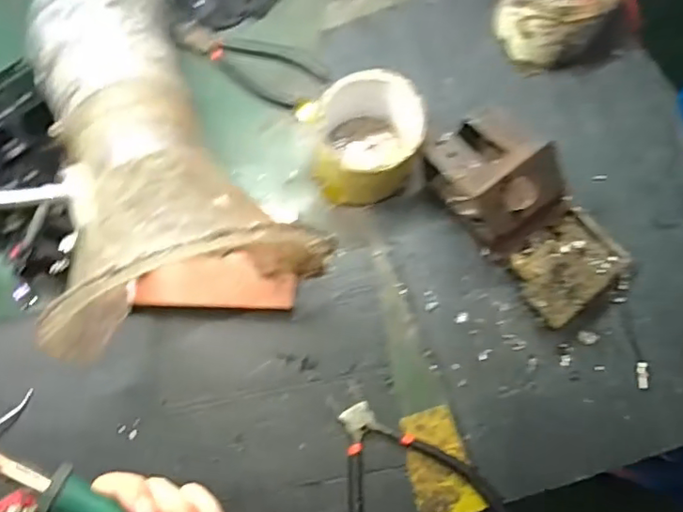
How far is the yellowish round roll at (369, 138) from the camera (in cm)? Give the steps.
Endpoints: (363, 70), (363, 206)
Physical size ≈ 11.2 cm
Size in the image = 206 - 70 = 136 px
Focal length ≈ 570 px
Depth = focal length · physical size / size in the image = 570 · 11.2 / 136 = 46.9 cm
